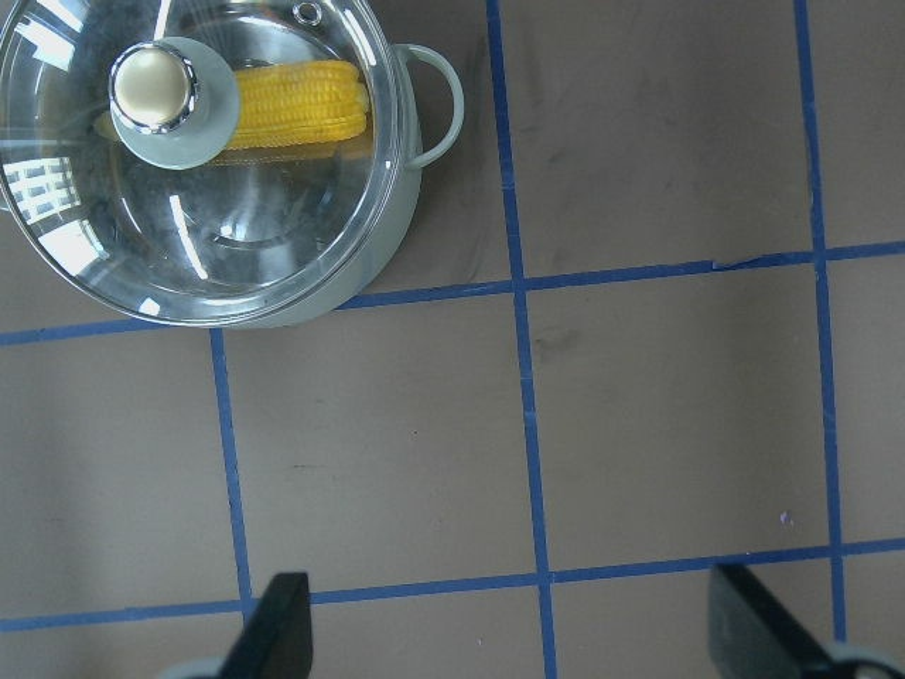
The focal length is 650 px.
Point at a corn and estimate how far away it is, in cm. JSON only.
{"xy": [308, 102], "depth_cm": 40.8}
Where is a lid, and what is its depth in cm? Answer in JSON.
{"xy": [221, 241], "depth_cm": 42.4}
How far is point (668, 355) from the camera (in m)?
0.511
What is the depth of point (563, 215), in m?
0.505
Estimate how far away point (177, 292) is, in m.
0.398
